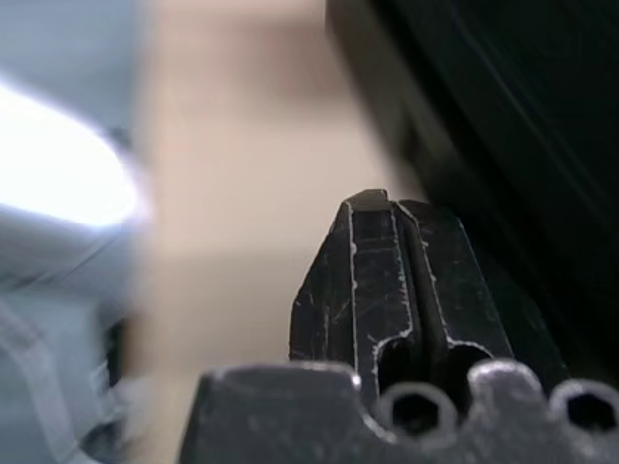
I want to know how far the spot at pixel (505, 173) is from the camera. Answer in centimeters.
Estimated at 7.2cm.

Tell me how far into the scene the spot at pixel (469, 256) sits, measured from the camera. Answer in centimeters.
Around 6.9cm.

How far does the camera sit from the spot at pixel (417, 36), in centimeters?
That's 8.4cm.

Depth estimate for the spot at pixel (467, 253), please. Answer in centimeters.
Roughly 6.9cm from the viewpoint.

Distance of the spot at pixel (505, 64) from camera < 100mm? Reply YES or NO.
YES

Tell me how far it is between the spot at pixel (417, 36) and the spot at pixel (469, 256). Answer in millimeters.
I'd say 35mm.

